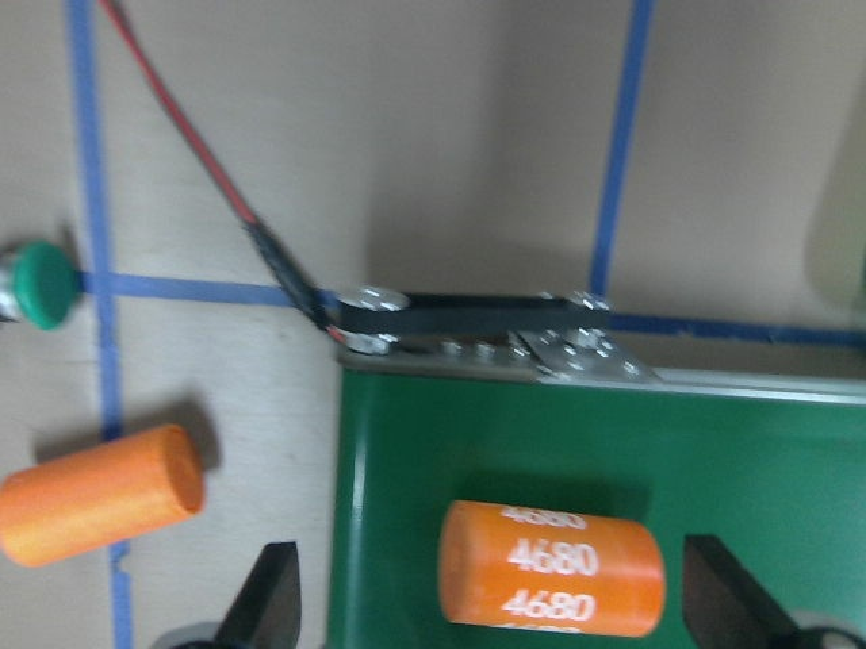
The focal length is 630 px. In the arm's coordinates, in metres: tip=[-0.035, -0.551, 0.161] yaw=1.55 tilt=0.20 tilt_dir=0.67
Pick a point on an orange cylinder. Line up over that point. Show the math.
Orange cylinder: pixel (518, 567)
Where the gripper would land: (438, 407)
Error right in the image ≈ 0.026 m
Error up in the image ≈ -0.055 m
Image right, in the arm's axes = (cos(yaw), sin(yaw)) = (cos(1.55), sin(1.55)) = (0.021, 1.000)
Image up, in the arm's axes = (-sin(yaw), cos(yaw)) = (-1.000, 0.021)
Move = error right × image right + error up × image up = 0.026 × (0.021, 1.000) + (-0.055) × (-1.000, 0.021) = (0.056, 0.025) m
New position = tip + move = (-0.035, -0.551) + (0.056, 0.025) = (0.021, -0.526) m
Length of the move = √(0.056² + 0.025²) = 0.061 m
Already lined up (within 0.02 m)? 0.061 ≥ 0.02, so no
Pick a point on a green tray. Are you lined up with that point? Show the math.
Green tray: pixel (765, 473)
Where the gripper would land: (438, 407)
Error right in the image ≈ 0.150 m
Error up in the image ≈ -0.046 m
Image right, in the arm's axes = (cos(yaw), sin(yaw)) = (cos(1.55), sin(1.55)) = (0.021, 1.000)
Image up, in the arm's axes = (-sin(yaw), cos(yaw)) = (-1.000, 0.021)
Move = error right × image right + error up × image up = 0.150 × (0.021, 1.000) + (-0.046) × (-1.000, 0.021) = (0.049, 0.149) m
New position = tip + move = (-0.035, -0.551) + (0.049, 0.149) = (0.014, -0.402) m
Length of the move = √(0.049² + 0.149²) = 0.157 m
Lined up (within 0.02 m)? 0.157 ≥ 0.02, so no
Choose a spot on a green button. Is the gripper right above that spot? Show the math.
Green button: pixel (46, 290)
Where the gripper would land: (438, 407)
Error right in the image ≈ -0.160 m
Error up in the image ≈ 0.048 m
Image right, in the arm's axes = (cos(yaw), sin(yaw)) = (cos(1.55), sin(1.55)) = (0.021, 1.000)
Image up, in the arm's axes = (-sin(yaw), cos(yaw)) = (-1.000, 0.021)
Move = error right × image right + error up × image up = -0.160 × (0.021, 1.000) + 0.048 × (-1.000, 0.021) = (-0.051, -0.159) m
New position = tip + move = (-0.035, -0.551) + (-0.051, -0.159) = (-0.086, -0.710) m
Length of the move = √((-0.051)² + (-0.159)²) = 0.167 m
Lined up (within 0.02 m)? 0.167 ≥ 0.02, so no
